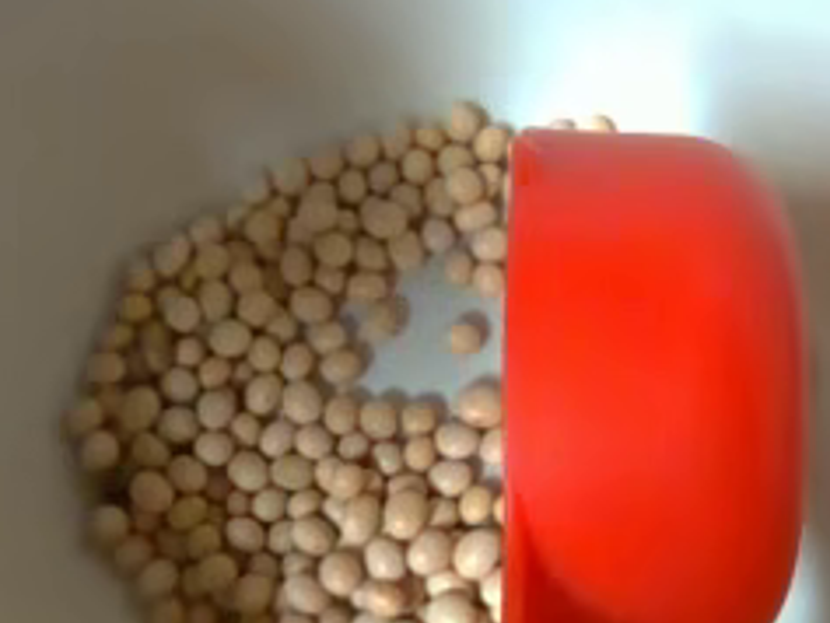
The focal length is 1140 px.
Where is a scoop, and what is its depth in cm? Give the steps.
Location: (653, 358)
Endpoints: (507, 484), (801, 487)
Size in pixels = √((801 - 507)² + (487 - 484)²) = 294 px
Actual size ≈ 2.7 cm
Depth = focal length × actual size / size in pixels = 1140 × 2.7 / 294 = 10.5 cm
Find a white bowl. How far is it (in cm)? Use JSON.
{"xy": [246, 1], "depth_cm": 17.4}
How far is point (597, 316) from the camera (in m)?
0.10
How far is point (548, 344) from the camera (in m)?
0.10
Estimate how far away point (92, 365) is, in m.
0.19
